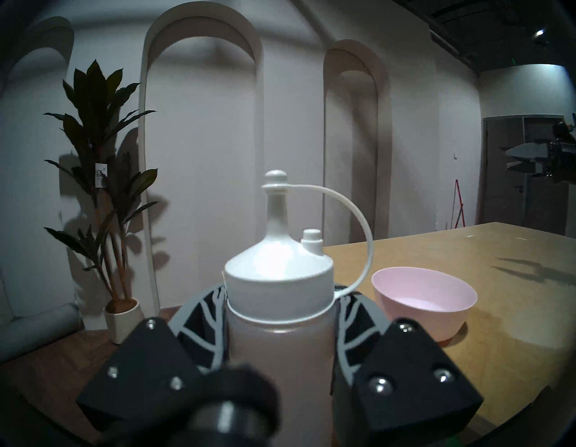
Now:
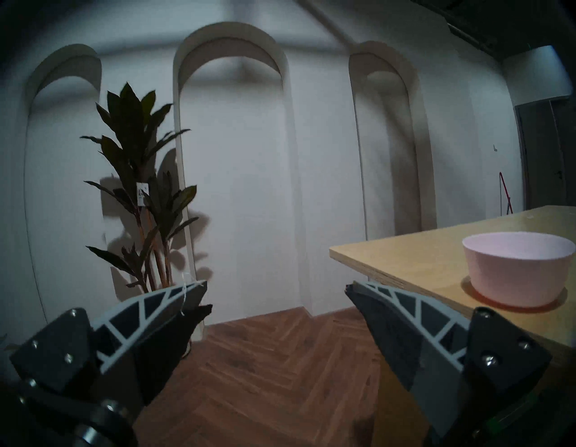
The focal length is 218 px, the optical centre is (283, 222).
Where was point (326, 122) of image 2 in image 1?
[294, 116]
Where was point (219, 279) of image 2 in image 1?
[177, 264]
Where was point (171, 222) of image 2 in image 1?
[128, 205]
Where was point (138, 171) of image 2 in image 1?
[96, 150]
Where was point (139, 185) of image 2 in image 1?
[97, 165]
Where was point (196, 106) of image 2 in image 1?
[164, 84]
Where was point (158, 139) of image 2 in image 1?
[121, 118]
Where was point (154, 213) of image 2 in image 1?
[112, 195]
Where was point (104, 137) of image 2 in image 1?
[66, 115]
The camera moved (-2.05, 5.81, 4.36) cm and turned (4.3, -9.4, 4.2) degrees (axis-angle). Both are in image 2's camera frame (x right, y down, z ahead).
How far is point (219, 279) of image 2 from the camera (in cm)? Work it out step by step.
Same point in image 1: (177, 264)
Lens distortion: small
With the camera's turn undone = (177, 264) rotated by (-4.3, 9.4, -4.2) degrees = (221, 284)
Shift in y = 284 - 279 = 5 px, too small to triangulate
Estimated depth ~ 160.0 cm
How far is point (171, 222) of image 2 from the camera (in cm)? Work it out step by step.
Same point in image 1: (128, 205)
Lens distortion: too large to triangulate
Estimated depth ~ 122.7 cm
